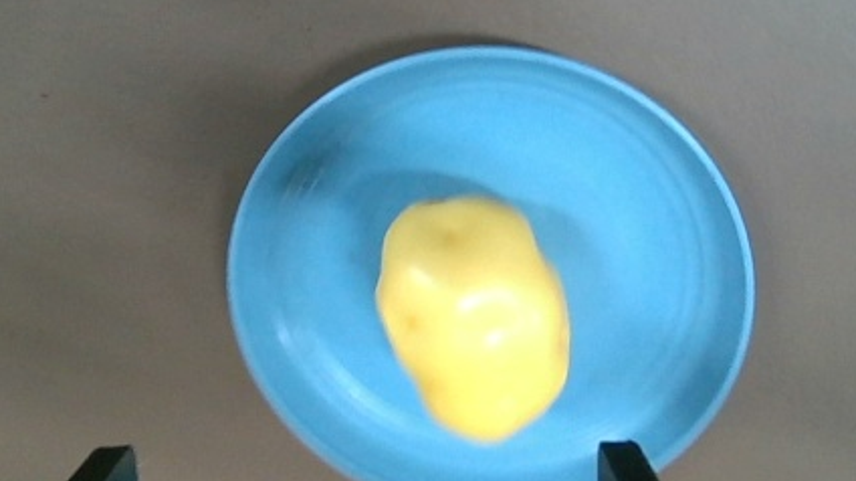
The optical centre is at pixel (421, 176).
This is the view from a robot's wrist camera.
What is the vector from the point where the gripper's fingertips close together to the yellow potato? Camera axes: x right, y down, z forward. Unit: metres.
(0.027, -0.018, 0.088)
